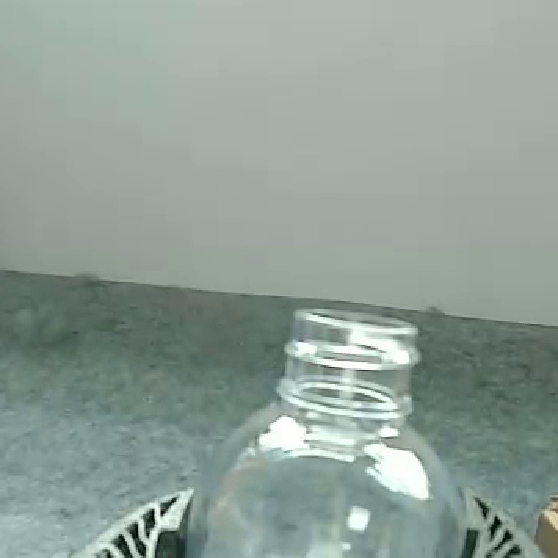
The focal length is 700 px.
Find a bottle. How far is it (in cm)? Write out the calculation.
Pixel: (331, 529)
Opposite edges: (192, 525), (462, 537)
Apparent size = sqrt((462 - 192)^2 + (537 - 525)^2) = 270 px
True size ≈ 5.2 cm
Distance from the camera = focal length * true size / apparent size = 700 * 5.2 / 270 = 13.5 cm
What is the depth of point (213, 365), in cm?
41.4
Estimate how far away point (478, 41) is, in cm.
38.6
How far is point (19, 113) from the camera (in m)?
0.471
